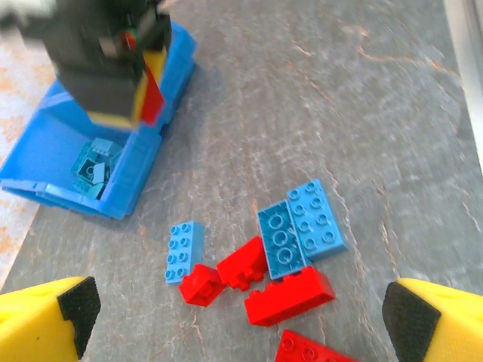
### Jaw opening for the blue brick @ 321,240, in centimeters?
3.3 cm

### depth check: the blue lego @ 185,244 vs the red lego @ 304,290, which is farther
the blue lego

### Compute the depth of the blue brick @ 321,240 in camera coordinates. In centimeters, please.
23.6 cm

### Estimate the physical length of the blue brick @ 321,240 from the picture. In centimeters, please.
6.6 cm

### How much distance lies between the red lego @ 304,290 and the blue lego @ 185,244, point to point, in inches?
5.5 in

